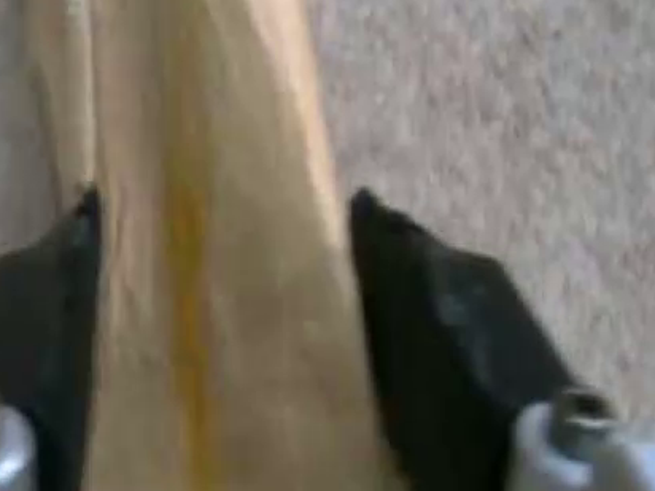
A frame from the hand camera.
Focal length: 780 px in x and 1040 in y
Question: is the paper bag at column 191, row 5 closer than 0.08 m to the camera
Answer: No

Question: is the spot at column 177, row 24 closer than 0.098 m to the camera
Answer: No

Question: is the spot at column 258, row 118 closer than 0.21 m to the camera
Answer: Yes

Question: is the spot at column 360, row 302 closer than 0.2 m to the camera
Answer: Yes

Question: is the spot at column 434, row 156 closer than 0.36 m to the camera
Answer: Yes

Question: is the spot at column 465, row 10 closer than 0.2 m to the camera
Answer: No

